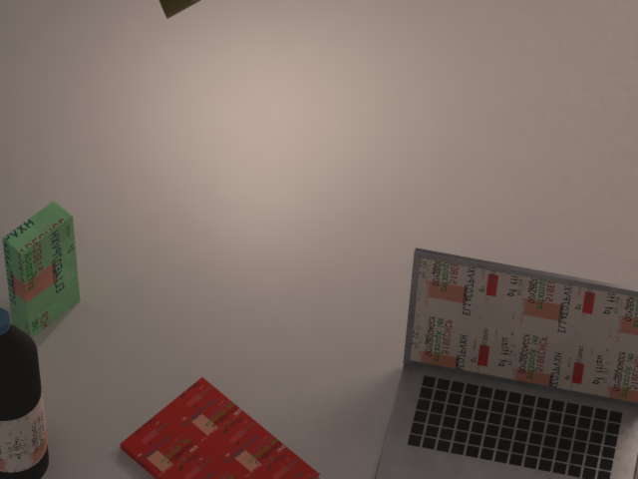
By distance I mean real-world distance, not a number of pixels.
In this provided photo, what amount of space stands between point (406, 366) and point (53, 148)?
0.614 meters

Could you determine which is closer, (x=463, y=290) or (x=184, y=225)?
(x=463, y=290)

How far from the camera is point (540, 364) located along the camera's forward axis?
3.856 metres

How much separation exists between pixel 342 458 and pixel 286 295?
271 millimetres

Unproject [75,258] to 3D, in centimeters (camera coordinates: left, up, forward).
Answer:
(32.0, -2.6, 390.3)

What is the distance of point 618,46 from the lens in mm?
4269

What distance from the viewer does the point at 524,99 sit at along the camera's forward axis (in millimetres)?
4205

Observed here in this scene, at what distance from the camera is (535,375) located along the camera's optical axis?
12.698ft

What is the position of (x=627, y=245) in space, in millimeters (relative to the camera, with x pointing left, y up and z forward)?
(-420, -9, 4047)

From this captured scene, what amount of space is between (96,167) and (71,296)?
0.800ft

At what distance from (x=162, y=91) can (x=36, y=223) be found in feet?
1.475

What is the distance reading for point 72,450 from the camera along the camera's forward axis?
3.832m

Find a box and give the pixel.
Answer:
[42, 268]

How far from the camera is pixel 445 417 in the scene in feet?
12.646

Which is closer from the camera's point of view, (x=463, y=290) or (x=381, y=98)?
(x=463, y=290)

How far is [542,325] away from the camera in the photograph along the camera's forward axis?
150.05 inches

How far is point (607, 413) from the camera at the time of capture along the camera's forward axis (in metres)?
3.862
